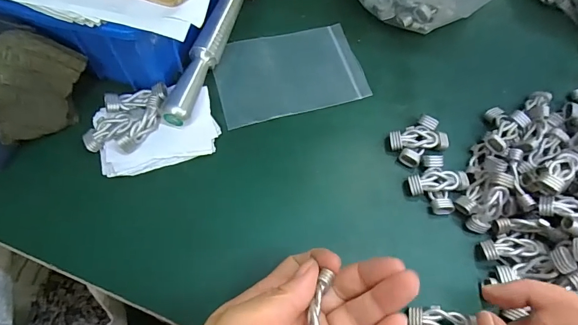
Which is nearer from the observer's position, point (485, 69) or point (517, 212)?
point (517, 212)

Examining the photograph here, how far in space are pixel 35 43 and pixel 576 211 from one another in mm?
372

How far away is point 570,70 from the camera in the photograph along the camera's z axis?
34.6cm

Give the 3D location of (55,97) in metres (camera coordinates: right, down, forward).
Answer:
(-0.162, -0.045, 0.260)

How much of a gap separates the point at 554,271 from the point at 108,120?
0.314 meters

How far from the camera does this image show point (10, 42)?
0.768ft

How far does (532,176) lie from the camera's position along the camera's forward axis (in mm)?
274

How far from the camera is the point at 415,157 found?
28.5cm

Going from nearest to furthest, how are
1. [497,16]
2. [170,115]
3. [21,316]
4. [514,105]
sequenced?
[170,115]
[514,105]
[497,16]
[21,316]

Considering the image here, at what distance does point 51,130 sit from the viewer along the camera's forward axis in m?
0.268

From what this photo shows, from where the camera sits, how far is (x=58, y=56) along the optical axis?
248 mm

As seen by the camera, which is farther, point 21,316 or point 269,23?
point 21,316

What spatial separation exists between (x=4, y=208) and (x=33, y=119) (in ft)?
0.224

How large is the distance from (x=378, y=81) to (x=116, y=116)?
8.18 inches

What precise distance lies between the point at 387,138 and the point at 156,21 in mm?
184

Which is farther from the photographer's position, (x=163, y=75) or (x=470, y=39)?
(x=470, y=39)

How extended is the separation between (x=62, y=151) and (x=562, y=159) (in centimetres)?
35.9

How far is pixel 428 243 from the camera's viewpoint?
0.268 meters

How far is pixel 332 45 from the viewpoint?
32.9 cm

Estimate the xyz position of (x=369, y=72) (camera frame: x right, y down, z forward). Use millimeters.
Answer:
(69, -76, 319)

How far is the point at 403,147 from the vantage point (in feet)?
0.947

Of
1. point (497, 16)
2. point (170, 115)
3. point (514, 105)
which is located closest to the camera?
point (170, 115)

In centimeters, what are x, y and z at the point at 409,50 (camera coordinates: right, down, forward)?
(10.7, -10.0, 33.2)
